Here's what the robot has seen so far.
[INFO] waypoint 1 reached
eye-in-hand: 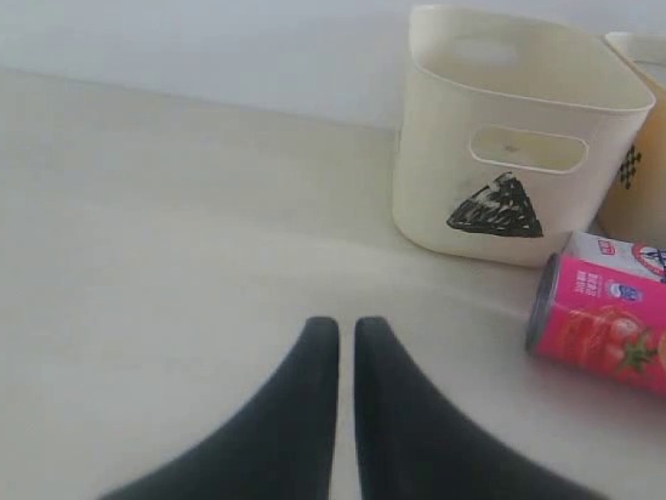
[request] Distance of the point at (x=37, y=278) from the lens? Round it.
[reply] approximately 40 cm
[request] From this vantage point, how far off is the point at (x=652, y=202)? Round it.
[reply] approximately 46 cm
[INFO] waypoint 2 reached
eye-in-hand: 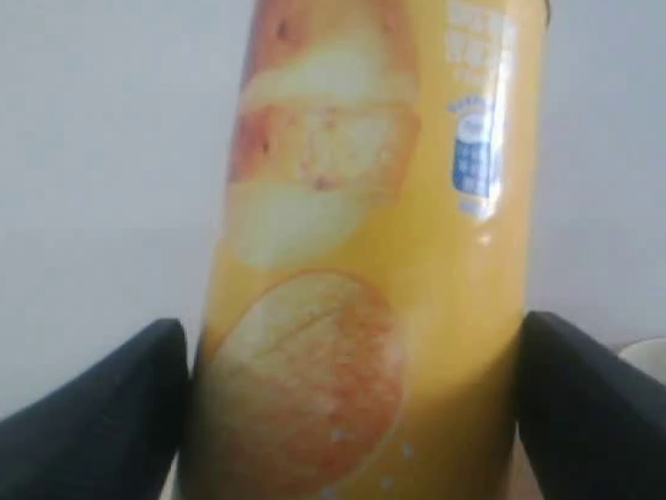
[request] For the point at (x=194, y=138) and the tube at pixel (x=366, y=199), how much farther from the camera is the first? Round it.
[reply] approximately 20 cm
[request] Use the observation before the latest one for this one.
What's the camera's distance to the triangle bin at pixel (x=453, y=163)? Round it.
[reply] approximately 42 cm
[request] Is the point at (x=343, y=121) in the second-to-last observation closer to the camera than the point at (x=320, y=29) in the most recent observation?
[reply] no
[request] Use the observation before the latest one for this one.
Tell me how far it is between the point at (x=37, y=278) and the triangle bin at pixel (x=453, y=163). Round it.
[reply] approximately 29 cm
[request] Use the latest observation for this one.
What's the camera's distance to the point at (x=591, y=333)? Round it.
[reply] approximately 29 cm
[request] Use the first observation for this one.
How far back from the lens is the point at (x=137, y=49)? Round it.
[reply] approximately 65 cm
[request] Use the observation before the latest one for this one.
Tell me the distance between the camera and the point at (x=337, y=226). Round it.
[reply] approximately 49 cm
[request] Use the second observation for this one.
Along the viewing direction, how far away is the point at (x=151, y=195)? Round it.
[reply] approximately 29 cm
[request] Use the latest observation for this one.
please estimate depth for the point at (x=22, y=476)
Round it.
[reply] approximately 7 cm
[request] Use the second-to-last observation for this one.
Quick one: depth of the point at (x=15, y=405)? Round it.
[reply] approximately 32 cm
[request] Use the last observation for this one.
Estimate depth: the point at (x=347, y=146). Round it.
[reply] approximately 10 cm
